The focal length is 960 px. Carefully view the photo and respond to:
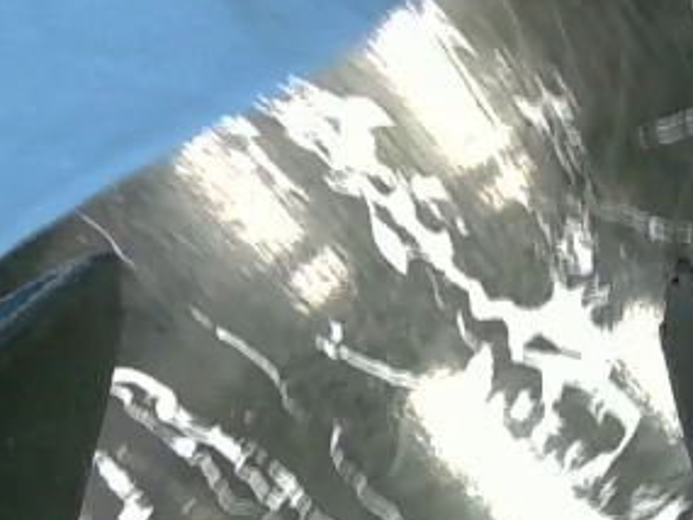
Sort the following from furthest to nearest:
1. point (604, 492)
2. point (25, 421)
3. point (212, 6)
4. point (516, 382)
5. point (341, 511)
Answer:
point (341, 511) → point (604, 492) → point (516, 382) → point (212, 6) → point (25, 421)

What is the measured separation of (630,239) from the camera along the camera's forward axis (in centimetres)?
23.7

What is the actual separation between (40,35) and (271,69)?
0.060 metres

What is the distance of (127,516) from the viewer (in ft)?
1.239

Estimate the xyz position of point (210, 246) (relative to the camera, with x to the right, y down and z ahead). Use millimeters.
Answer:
(-38, -4, 272)

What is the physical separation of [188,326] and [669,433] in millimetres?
147

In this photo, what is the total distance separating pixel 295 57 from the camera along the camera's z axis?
22.4cm

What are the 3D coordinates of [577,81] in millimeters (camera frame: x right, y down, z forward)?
(53, -41, 211)

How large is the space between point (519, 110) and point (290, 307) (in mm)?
97

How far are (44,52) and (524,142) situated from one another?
0.401ft

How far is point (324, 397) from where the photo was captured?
0.305 meters

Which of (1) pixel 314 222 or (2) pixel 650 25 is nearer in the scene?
(2) pixel 650 25

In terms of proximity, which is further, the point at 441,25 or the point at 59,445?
the point at 441,25

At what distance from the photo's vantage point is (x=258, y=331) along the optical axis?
0.956ft

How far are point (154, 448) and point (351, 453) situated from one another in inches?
2.86

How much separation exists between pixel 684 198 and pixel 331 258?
0.312 ft

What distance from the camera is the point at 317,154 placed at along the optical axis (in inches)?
9.54

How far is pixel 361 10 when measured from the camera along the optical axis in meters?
0.212

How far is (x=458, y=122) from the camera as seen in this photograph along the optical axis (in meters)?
0.226

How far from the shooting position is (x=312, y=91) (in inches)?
9.05

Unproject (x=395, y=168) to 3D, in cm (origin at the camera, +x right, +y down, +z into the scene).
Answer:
(1.2, -2.3, 24.0)

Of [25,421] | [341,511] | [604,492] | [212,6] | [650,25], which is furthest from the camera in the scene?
[341,511]

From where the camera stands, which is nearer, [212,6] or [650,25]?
[650,25]
